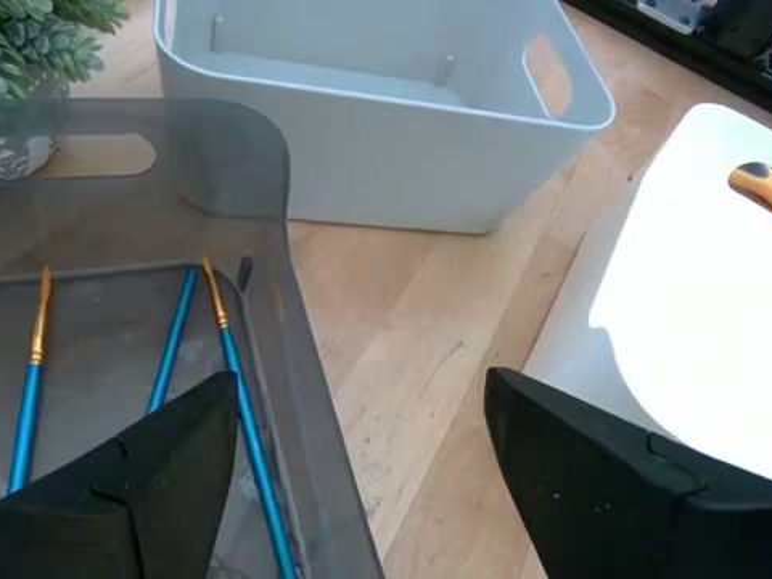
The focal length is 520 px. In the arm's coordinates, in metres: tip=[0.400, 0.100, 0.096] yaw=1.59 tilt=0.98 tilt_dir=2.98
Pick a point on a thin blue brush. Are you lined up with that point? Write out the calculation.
Thin blue brush: pixel (258, 457)
Going straight down, the gripper lands at: (272, 499)
Offset right in the image: about -0.006 m
Offset up in the image: about 0.014 m
Image right, in the arm's axes = (cos(yaw), sin(yaw)) = (cos(1.59), sin(1.59)) = (-0.019, 1.000)
Image up, in the arm's axes = (-sin(yaw), cos(yaw)) = (-1.000, -0.019)
Move = offset right * image right + offset up * image up = -0.006 * (-0.019, 1.000) + 0.014 * (-1.000, -0.019) = (-0.014, -0.006) m
Target = tip + move = (0.400, 0.100) + (-0.014, -0.006) = (0.386, 0.094) m
Distance to move = sqrt((-0.014)^2 + (-0.006)^2) = 0.015 m
Lined up (within 0.02 m)? 0.015 < 0.02, so yes
